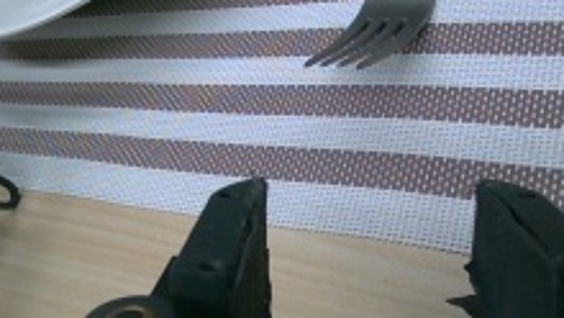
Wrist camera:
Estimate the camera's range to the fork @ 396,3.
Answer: 179 mm
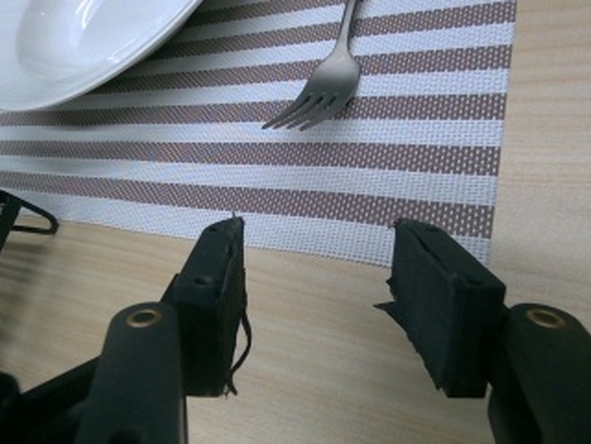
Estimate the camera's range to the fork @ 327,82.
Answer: 176 mm
